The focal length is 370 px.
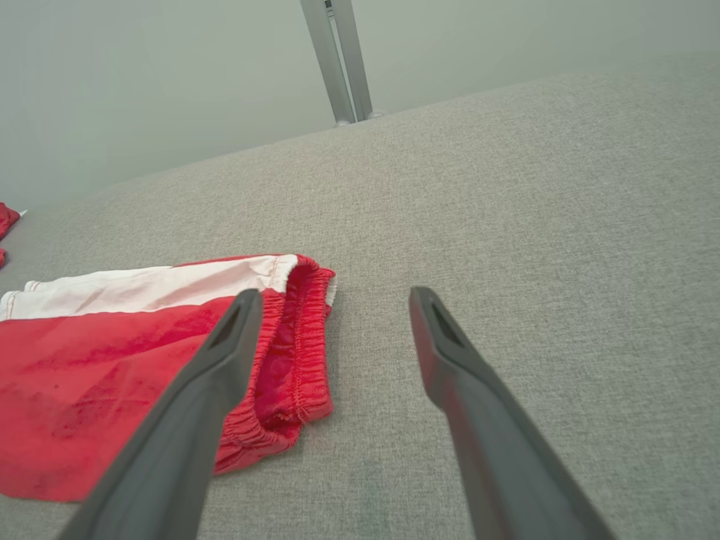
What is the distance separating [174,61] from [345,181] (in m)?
0.525

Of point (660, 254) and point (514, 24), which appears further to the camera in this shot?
point (514, 24)

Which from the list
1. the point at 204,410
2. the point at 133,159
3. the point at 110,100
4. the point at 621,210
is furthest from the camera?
the point at 133,159

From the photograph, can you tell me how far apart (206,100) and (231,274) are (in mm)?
592

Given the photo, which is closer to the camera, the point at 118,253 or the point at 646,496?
the point at 646,496

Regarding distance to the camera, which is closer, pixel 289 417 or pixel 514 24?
pixel 289 417

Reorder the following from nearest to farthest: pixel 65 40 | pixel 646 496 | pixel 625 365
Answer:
pixel 646 496 < pixel 625 365 < pixel 65 40

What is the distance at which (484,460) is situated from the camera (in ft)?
0.213

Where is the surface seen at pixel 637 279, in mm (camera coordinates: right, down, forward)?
(150, 5, 214)

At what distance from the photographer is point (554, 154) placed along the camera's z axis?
297mm

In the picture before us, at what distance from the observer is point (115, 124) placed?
2.309 ft

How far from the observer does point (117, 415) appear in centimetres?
20.4

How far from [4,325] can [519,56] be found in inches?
31.03

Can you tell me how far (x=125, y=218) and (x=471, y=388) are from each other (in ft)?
1.405

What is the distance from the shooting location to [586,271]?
0.731 ft

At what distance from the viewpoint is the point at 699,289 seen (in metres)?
0.203

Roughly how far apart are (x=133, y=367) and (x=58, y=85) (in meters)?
0.743

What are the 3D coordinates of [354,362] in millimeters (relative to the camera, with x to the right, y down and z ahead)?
(-3, 53, 213)

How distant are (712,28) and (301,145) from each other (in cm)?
69.9

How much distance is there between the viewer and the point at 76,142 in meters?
0.725

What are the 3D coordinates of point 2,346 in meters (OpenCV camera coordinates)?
(-0.287, 0.062, 0.263)

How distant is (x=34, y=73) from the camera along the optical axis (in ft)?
2.039

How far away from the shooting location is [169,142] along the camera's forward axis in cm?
73.4
